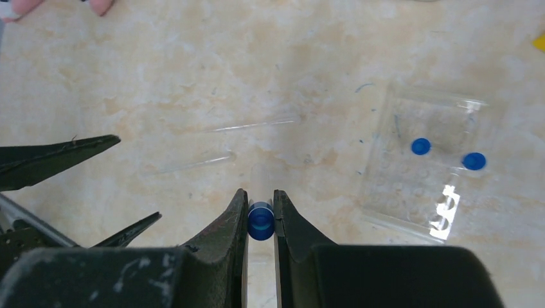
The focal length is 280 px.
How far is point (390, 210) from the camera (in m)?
0.290
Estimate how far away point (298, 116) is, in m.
0.325
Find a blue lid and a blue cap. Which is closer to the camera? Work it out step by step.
Blue lid: at (473, 160), depth ≈ 19.8 cm
Blue cap: at (259, 216), depth ≈ 12.1 cm
Comparison: 12.1 < 19.8
Closer: blue cap
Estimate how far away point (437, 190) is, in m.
0.274
